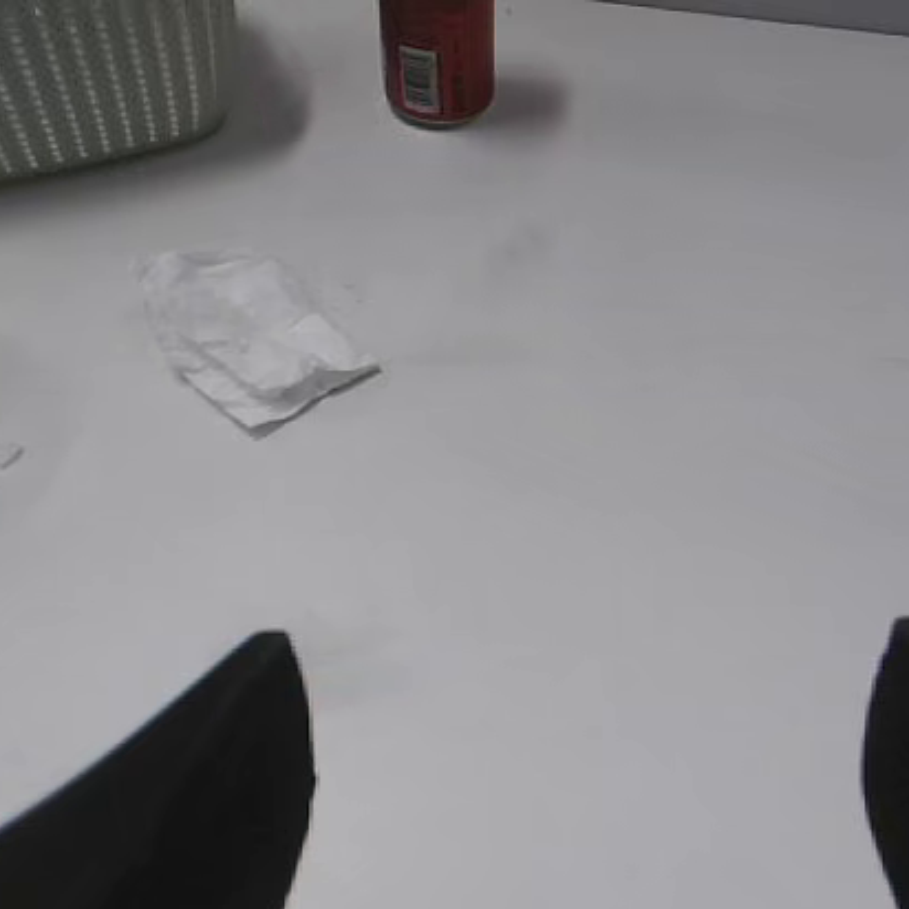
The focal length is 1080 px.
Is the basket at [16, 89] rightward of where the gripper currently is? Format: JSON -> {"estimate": false}
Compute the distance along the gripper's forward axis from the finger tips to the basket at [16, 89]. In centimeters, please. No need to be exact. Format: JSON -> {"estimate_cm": 37}
